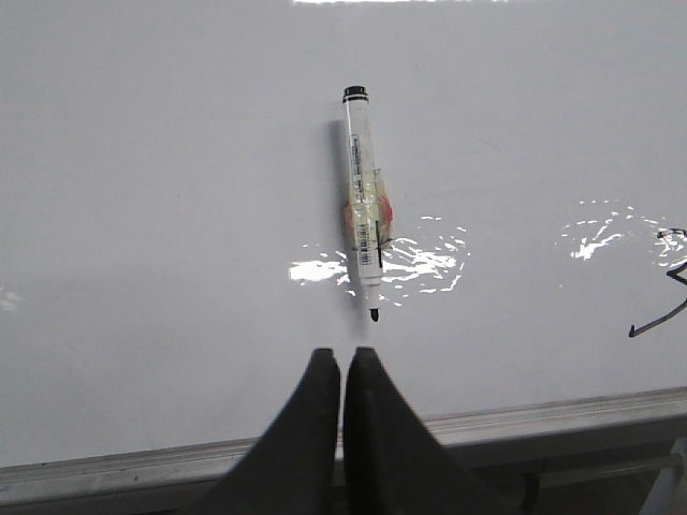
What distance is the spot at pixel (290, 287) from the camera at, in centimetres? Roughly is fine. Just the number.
32
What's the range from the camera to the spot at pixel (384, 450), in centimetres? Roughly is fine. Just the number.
8
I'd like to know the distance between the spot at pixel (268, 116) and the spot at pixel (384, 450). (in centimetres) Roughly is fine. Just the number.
28
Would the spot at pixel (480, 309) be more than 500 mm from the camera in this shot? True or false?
false
